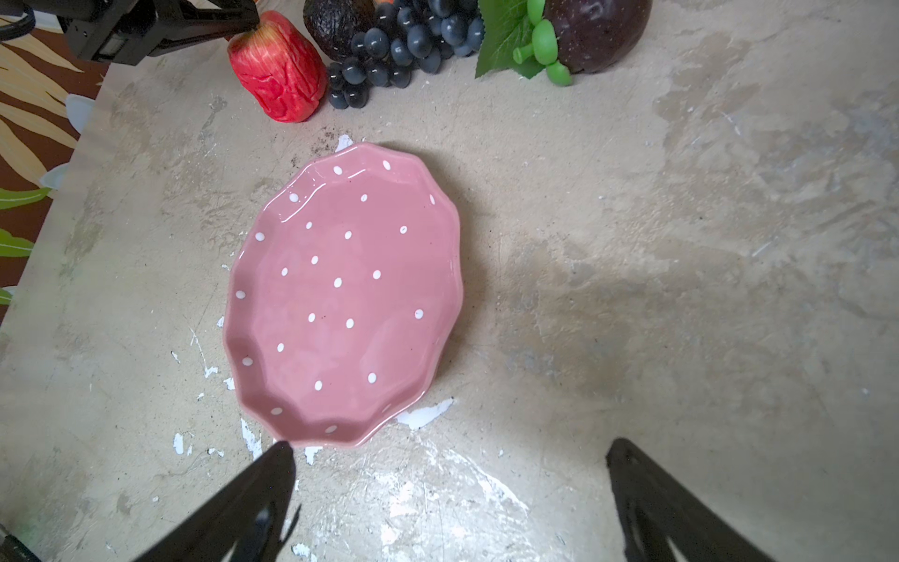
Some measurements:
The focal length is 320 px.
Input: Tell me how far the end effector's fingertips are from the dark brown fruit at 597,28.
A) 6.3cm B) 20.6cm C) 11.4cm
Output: B)
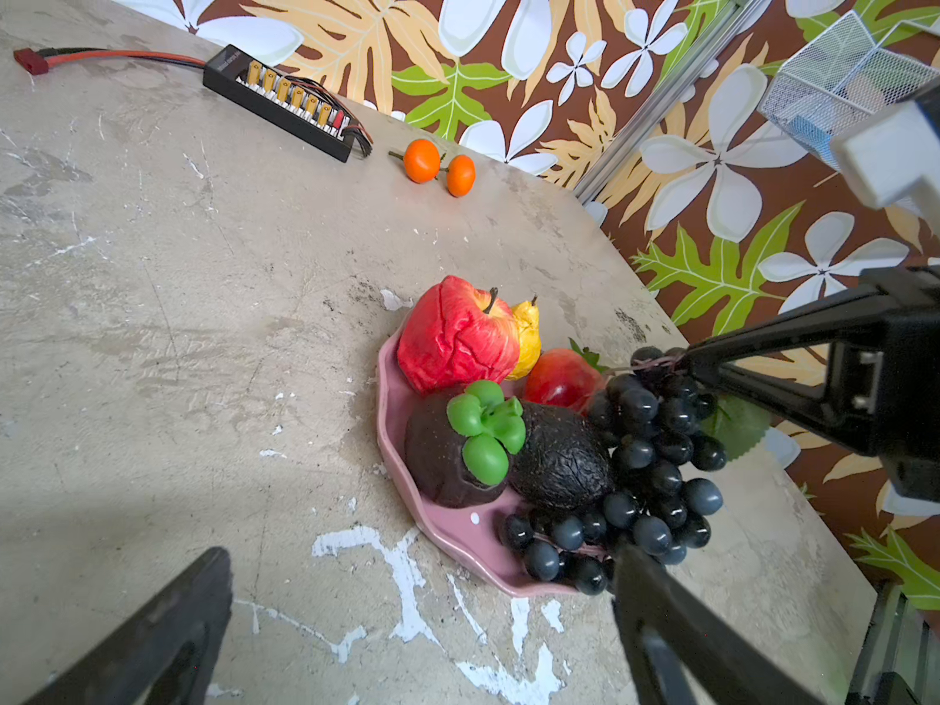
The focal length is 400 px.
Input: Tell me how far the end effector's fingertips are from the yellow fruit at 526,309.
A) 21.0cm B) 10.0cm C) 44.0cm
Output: A)
